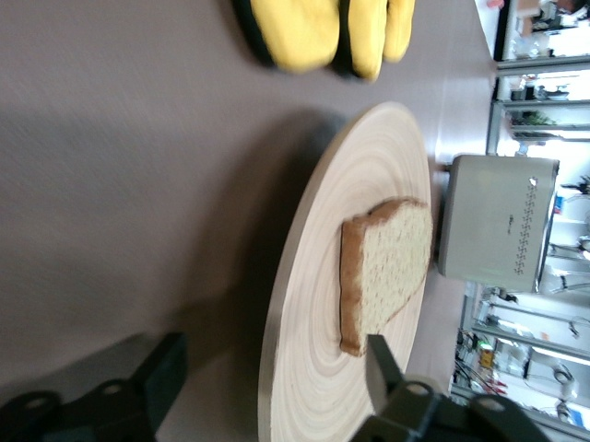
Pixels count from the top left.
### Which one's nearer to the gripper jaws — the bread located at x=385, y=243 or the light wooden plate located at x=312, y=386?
The light wooden plate

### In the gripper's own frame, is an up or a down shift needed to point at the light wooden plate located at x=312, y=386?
Down

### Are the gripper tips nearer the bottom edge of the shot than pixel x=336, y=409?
No

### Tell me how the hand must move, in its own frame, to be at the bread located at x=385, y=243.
Right: 8.2 cm, up: 3.6 cm and forward: 13.2 cm

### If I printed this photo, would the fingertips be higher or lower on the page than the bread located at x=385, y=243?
Lower

